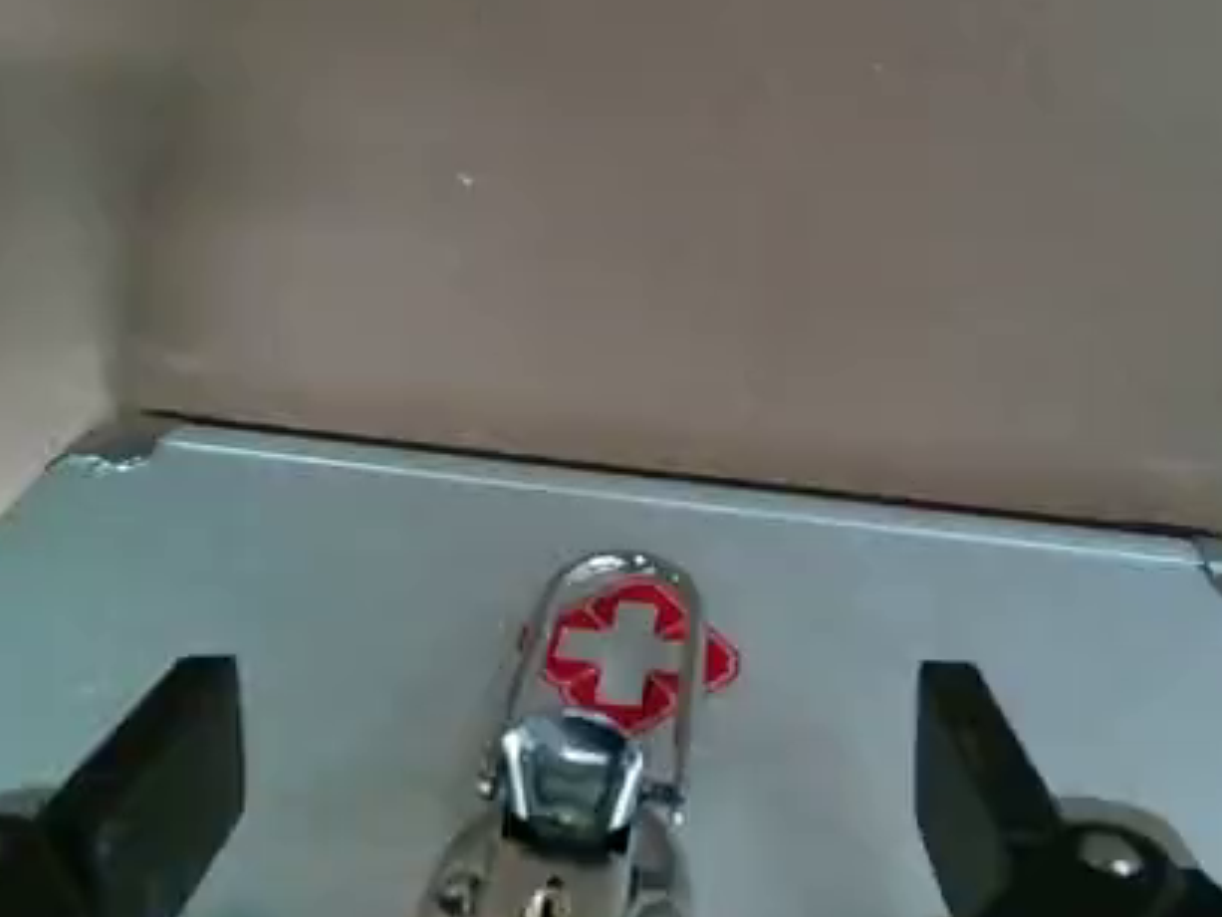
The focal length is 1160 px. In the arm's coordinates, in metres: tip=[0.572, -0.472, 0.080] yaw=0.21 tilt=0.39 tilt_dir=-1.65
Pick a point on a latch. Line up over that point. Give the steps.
Latch: at (581, 778)
Spot straight below the gripper: (661, 358)
Error right in the image ~ 0.001 m
Error up in the image ~ -0.008 m
Image right, in the arm's axes = (cos(yaw), sin(yaw)) = (cos(0.21), sin(0.21)) = (0.978, 0.208)
Image up, in the arm's axes = (-sin(yaw), cos(yaw)) = (-0.208, 0.978)
Move = error right * image right + error up * image up = 0.001 * (0.978, 0.208) + (-0.008) * (-0.208, 0.978) = (0.003, -0.008) m
Target = tip + move = (0.572, -0.472) + (0.003, -0.008) = (0.575, -0.480) m
Distance to move = sqrt(0.003**2 + (-0.008)**2) = 0.009 m
Lined up to begin with (within 0.02 m)? 0.009 < 0.02, so yes
